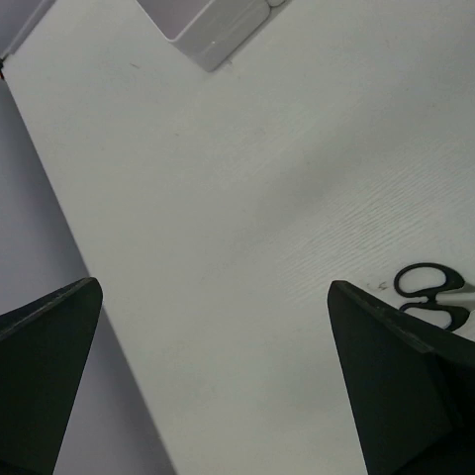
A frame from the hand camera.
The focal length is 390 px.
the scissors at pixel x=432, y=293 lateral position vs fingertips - Right 174 mm.
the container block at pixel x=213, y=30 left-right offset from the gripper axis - Left 11 mm.
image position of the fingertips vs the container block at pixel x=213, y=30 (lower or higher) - Lower.
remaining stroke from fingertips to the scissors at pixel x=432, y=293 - 89 mm.
